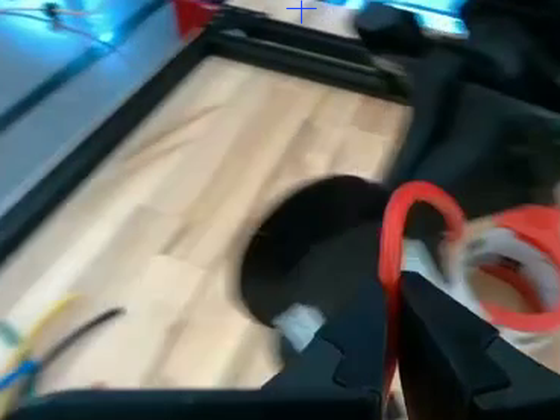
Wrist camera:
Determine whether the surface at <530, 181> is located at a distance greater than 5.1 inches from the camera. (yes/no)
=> Yes
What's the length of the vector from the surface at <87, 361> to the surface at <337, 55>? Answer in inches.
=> Around 15.7 inches
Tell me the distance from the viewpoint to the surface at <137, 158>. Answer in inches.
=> Around 18.1 inches
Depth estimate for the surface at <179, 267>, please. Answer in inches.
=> Around 15.0 inches
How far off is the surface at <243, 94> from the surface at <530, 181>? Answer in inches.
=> Around 15.3 inches
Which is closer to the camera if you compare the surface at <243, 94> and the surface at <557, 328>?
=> The surface at <557, 328>
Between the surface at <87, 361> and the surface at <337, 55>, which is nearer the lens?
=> The surface at <87, 361>
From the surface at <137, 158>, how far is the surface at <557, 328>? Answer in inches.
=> Around 14.4 inches
